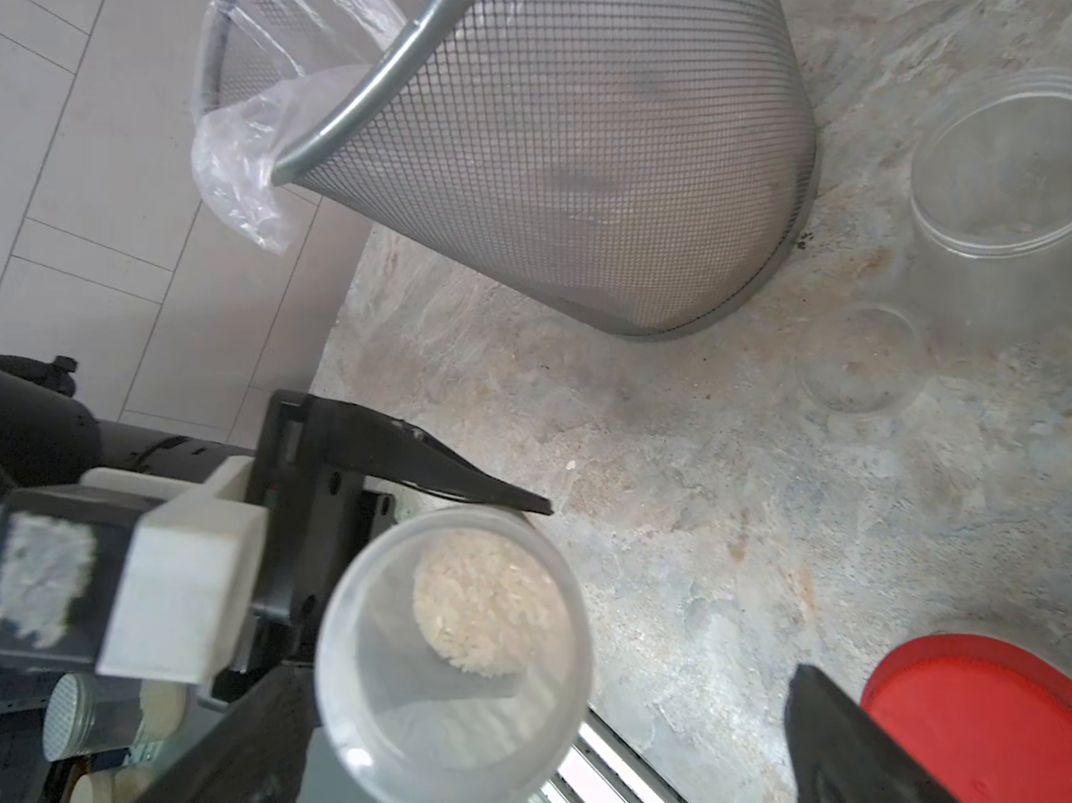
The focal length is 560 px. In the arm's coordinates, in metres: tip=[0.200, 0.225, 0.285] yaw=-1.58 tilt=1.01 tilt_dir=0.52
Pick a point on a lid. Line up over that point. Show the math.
Lid: pixel (1006, 731)
Going straight down, the gripper lands at: (863, 631)
Gap right in the image: about 0.057 m
Gap up in the image: about -0.019 m
Image right, in the arm's axes = (cos(yaw), sin(yaw)) = (cos(-1.58), sin(-1.58)) = (-0.009, -1.000)
Image up, in the arm's axes = (-sin(yaw), cos(yaw)) = (1.000, -0.009)
Move = gap right * image right + gap up * image up = 0.057 * (-0.009, -1.000) + (-0.019) * (1.000, -0.009) = (-0.020, -0.057) m
New position = tip + move = (0.200, 0.225) + (-0.020, -0.057) = (0.180, 0.168) m
Distance to move = sqrt((-0.020)^2 + (-0.057)^2) = 0.060 m
Lined up before the move (within 0.02 m)? 0.060 >= 0.02, so no
